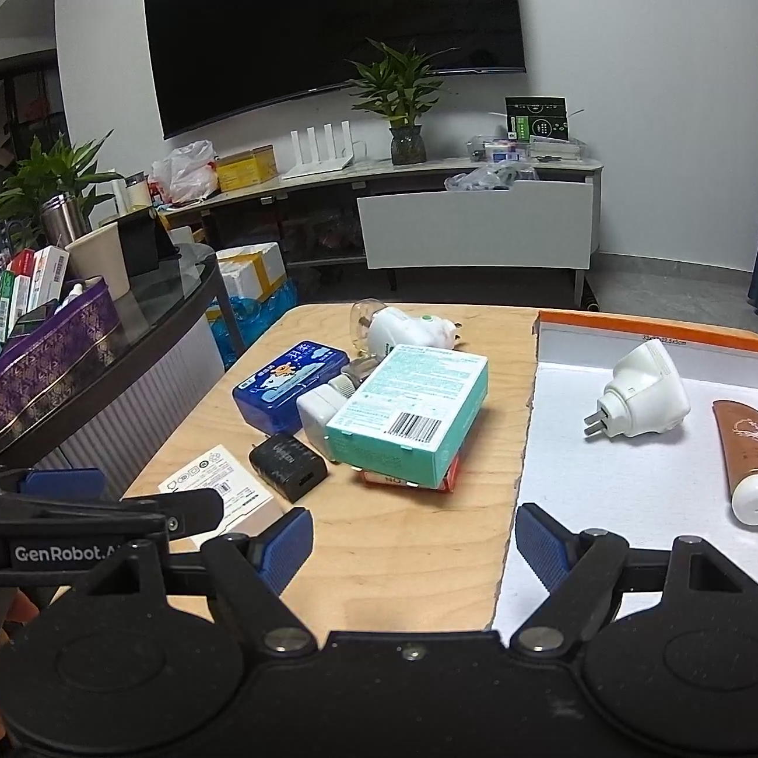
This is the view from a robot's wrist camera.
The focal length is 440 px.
In terms of the image's left and right, which way does the shallow orange-rimmed white cardboard tray at (649,488) go to reach the teal box at (409,419)?
1) left
2) right

1

Is the teal box at (409,419) too big across to fit between gripper fingers set to 3.5 cm?
1) No
2) Yes

2

To reach the teal box at (409,419), does the white cap at (755,498) need to go left or right, judging by the image?
1) left
2) right

1

